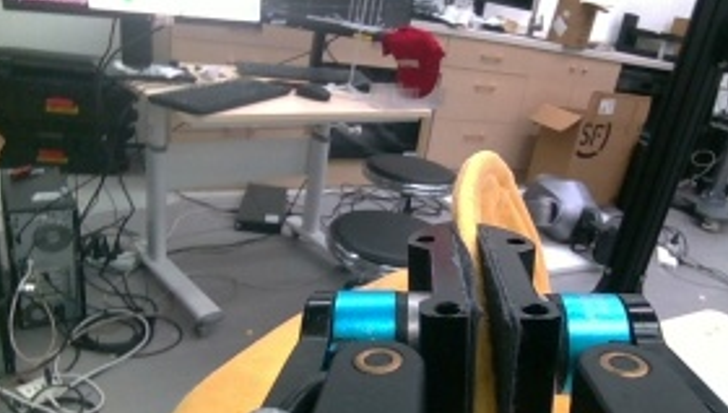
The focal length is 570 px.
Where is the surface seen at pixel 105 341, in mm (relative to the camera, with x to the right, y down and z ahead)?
(-671, 355, 1507)

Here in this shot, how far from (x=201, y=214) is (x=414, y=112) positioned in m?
1.106

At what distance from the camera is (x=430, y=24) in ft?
9.413

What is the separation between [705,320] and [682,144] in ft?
2.533

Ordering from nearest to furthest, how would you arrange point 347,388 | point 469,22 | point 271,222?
point 347,388
point 271,222
point 469,22

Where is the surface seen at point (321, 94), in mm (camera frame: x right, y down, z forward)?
(-118, -317, 1659)

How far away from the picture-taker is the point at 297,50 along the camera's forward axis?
2606 millimetres

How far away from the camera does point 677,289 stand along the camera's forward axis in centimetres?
231.9

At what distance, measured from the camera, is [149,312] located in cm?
166.2

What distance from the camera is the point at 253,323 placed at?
169.4 cm

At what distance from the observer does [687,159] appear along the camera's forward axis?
1399 millimetres

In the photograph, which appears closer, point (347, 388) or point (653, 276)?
point (347, 388)

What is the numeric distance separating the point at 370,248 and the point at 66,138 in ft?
5.981

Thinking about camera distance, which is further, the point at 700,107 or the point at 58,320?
the point at 58,320

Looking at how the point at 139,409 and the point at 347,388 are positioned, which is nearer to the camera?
the point at 347,388

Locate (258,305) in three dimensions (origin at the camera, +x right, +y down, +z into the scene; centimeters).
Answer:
(-32.8, 31.4, 179.9)

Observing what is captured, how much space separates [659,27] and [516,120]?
1783 mm

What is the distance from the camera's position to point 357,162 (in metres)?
2.968

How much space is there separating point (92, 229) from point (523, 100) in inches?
92.21

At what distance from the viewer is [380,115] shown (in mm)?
1670

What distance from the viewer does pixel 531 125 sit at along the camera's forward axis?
3.363 metres

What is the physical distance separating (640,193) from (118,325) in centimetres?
145.8

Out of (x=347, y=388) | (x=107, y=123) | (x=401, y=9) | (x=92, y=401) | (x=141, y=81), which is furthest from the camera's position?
(x=107, y=123)
